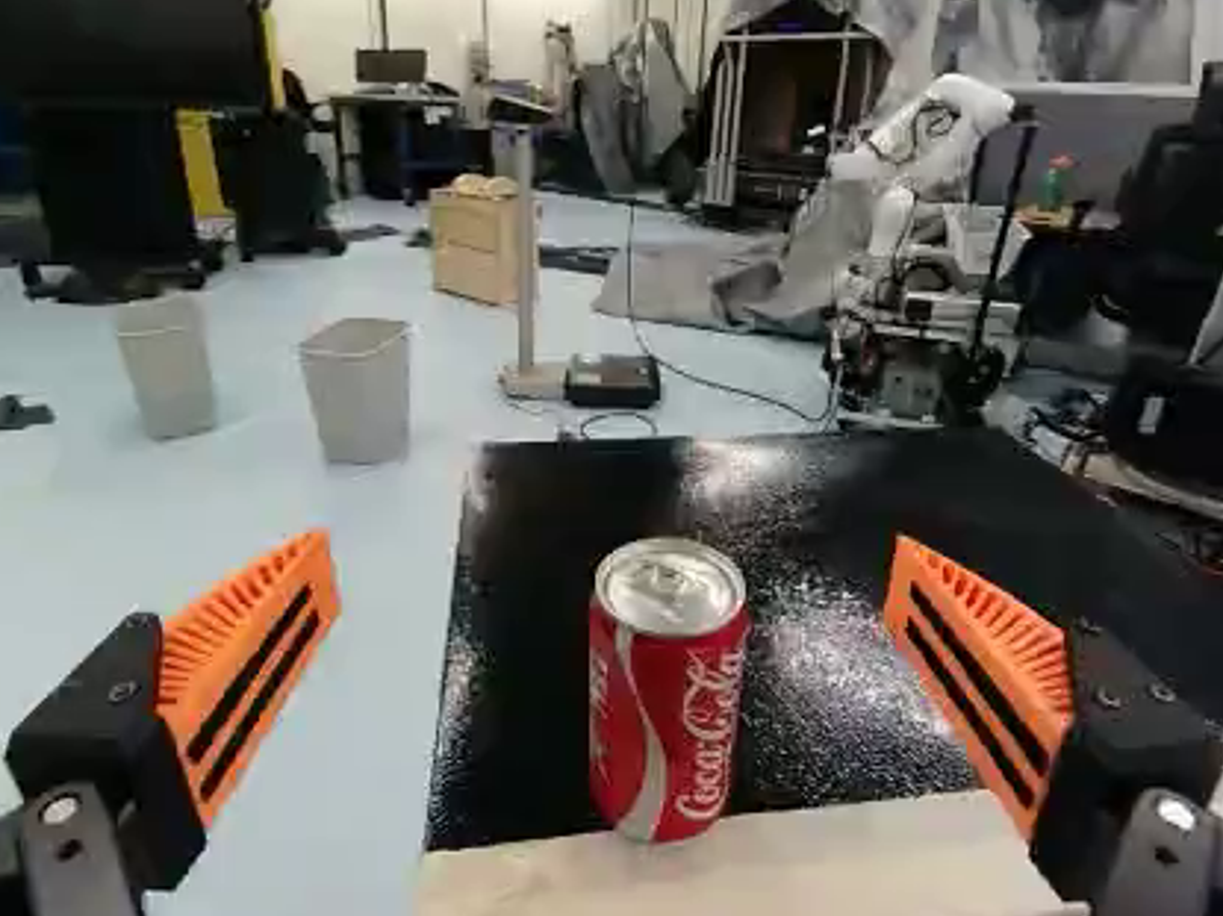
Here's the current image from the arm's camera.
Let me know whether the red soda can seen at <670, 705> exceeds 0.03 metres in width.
yes
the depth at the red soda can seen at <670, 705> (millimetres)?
About 246 millimetres.
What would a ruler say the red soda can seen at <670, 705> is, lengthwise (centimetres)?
11.7 centimetres, roughly.
